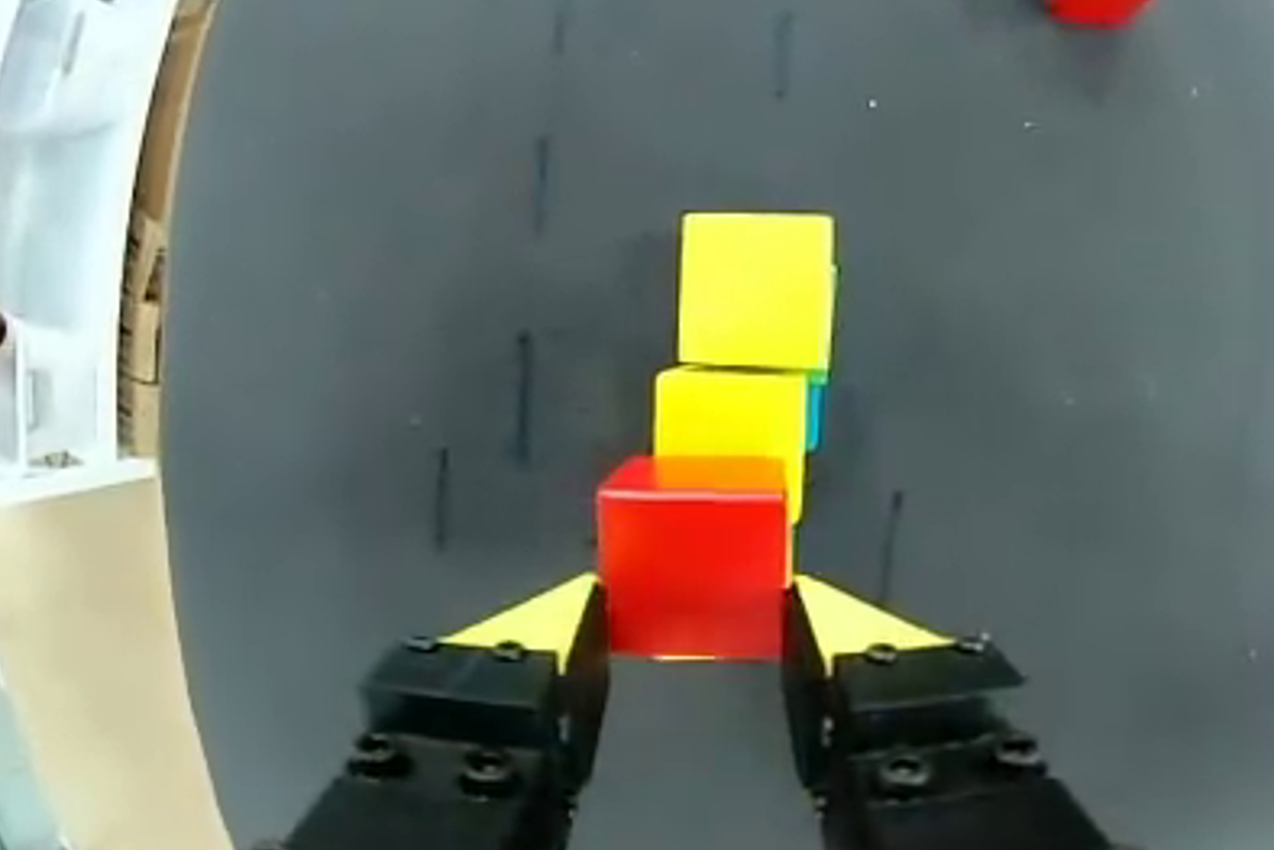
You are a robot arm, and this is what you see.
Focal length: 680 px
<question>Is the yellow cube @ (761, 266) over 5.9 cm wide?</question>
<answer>No.</answer>
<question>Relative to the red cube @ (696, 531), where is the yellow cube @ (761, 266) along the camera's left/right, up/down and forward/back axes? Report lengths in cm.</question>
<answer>1 cm to the right, 4 cm up, 3 cm forward.</answer>
